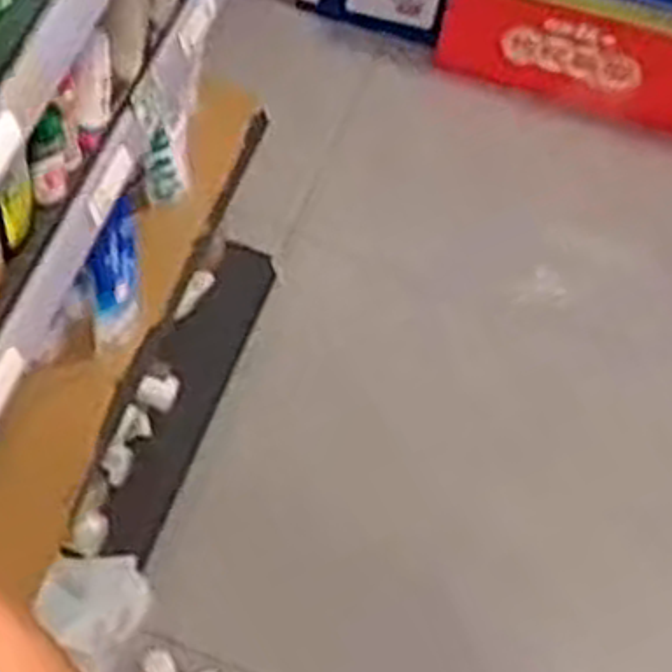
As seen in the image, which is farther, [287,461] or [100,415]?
[287,461]

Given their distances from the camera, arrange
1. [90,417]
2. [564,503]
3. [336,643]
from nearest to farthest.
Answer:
[90,417]
[564,503]
[336,643]

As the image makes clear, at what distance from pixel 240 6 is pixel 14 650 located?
7.427ft

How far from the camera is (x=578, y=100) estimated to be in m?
2.439

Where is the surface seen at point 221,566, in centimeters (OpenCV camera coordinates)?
(-19.7, 39.6, 221.8)

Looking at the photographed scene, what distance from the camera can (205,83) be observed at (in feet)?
5.423

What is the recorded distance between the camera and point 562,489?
6.432 feet

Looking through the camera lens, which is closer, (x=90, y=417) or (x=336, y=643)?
(x=90, y=417)

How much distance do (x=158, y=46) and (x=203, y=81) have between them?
0.912 ft

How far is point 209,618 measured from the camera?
2216 millimetres

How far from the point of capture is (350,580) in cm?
219.2

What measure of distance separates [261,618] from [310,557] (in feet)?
0.469

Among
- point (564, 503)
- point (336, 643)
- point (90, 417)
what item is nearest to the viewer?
point (90, 417)

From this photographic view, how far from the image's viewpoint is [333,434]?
218.0cm

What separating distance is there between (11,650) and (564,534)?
1705 millimetres

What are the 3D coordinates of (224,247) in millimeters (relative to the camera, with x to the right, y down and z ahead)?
(-166, -130, 1926)

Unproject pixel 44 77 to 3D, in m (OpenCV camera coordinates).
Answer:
(-0.235, -0.208, 1.038)

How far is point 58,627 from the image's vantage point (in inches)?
57.81

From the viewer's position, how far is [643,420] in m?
1.806

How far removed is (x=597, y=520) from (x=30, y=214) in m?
1.044

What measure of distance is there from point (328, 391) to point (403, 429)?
0.465 ft

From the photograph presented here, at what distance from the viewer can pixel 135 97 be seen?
4.367ft
